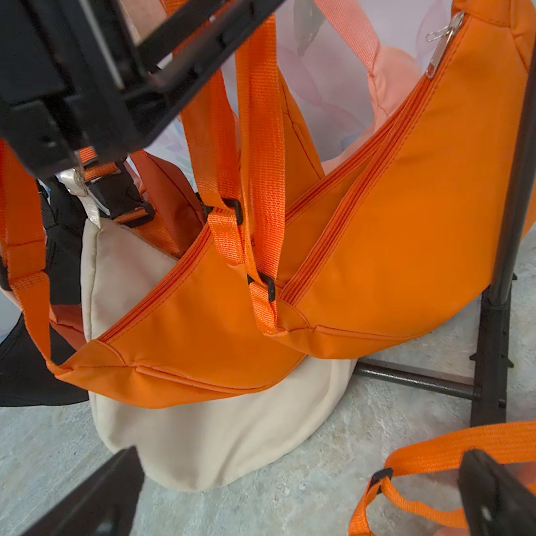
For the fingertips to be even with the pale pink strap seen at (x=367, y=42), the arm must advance 23 cm.
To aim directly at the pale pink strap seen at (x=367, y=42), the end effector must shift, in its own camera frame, up.
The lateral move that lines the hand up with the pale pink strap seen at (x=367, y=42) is 4 cm right.
